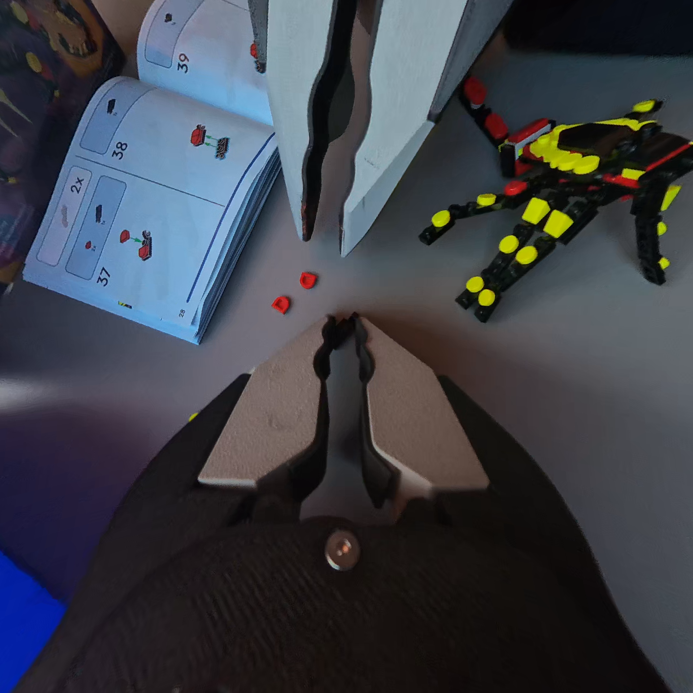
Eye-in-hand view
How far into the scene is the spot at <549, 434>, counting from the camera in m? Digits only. 0.147
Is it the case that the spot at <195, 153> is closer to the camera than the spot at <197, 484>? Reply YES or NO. NO
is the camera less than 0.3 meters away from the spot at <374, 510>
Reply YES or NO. YES
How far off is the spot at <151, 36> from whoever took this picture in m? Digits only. 0.169
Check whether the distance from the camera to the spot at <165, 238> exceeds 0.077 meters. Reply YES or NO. YES
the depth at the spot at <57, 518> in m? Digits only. 0.136
